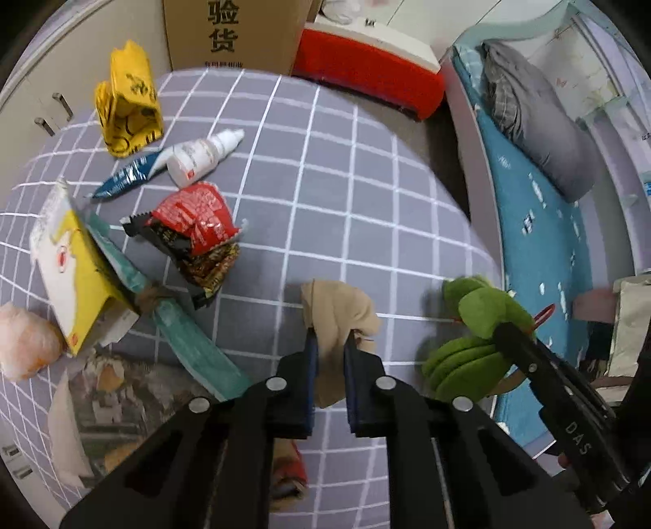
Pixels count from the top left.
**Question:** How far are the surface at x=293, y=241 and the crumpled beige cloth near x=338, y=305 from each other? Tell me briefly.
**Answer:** Around 6.3 cm, point to point.

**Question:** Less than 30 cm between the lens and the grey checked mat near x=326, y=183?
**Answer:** Yes

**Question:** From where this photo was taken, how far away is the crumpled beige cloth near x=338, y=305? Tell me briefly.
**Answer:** Maybe 11.4 cm.

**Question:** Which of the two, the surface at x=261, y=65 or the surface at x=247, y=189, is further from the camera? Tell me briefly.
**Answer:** the surface at x=261, y=65

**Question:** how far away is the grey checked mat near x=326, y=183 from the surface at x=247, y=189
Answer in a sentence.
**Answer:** My estimate is 5.6 cm.

